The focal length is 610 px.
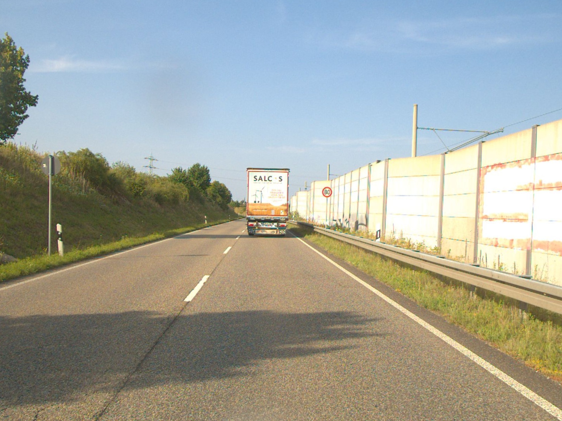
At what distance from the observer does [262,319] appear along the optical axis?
8727 mm

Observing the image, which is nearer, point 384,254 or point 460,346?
point 460,346

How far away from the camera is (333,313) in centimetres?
941

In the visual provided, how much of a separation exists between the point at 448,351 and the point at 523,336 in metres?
1.09

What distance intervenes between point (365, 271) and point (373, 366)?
996cm

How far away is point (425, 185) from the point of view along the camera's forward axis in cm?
3192

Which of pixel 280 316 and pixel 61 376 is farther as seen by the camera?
pixel 280 316

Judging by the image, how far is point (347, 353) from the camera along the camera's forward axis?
6648mm

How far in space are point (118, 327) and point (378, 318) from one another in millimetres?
3672

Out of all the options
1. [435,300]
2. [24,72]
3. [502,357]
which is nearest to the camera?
[502,357]

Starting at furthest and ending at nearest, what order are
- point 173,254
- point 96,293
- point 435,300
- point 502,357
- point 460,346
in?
point 173,254
point 96,293
point 435,300
point 460,346
point 502,357

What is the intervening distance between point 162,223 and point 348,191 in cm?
2045

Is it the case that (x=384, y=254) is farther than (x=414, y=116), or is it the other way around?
(x=414, y=116)

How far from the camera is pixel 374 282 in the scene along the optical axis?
1343 centimetres

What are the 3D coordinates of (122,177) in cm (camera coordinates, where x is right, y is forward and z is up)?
(-1495, 5701, 292)

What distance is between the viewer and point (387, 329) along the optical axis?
8184mm

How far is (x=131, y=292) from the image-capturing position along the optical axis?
1140 cm

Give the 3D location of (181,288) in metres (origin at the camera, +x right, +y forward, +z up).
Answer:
(-1.98, 12.06, -1.49)

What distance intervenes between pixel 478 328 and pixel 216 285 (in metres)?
6.17

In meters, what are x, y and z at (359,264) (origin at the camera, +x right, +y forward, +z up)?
(2.27, 17.48, -1.50)

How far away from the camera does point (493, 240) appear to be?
23904 millimetres

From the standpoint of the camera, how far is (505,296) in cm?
972

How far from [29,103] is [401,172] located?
20.1 metres
